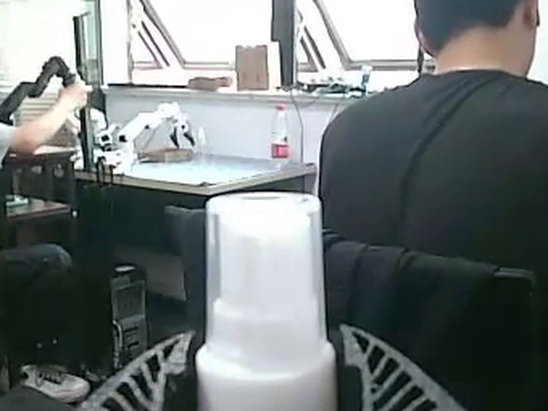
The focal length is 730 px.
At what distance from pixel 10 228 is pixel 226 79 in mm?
1028

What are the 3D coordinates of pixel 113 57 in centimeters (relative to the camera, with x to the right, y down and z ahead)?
(-68.3, -63.2, 317.7)

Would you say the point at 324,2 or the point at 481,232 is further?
the point at 324,2

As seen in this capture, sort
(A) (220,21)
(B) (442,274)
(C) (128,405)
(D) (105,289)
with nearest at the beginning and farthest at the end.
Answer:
(C) (128,405)
(B) (442,274)
(D) (105,289)
(A) (220,21)

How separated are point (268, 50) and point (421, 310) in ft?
6.595

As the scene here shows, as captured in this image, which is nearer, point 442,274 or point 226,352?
point 226,352

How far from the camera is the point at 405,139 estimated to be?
79.9 cm

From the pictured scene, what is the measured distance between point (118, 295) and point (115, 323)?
0.080 metres

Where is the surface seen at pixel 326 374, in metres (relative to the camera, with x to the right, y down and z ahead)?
(0.009, 0.028, 0.120)

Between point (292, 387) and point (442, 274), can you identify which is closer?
point (292, 387)

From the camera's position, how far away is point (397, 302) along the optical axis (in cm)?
64.6

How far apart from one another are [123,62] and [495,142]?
2.655m

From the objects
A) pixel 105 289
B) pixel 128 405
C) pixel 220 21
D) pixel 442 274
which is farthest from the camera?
pixel 220 21

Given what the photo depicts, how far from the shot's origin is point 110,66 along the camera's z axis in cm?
318.3

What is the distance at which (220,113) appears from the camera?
2661 millimetres

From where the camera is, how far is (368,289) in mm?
645

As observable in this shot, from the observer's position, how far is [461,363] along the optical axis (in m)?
0.675

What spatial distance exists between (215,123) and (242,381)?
2.598 metres

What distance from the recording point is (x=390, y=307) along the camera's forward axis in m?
0.647

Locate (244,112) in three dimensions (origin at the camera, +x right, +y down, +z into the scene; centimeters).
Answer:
(-10.5, -32.9, 258.9)

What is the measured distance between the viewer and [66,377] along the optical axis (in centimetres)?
207.5

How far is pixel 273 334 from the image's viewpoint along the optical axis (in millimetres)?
117

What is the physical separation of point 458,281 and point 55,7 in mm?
3065
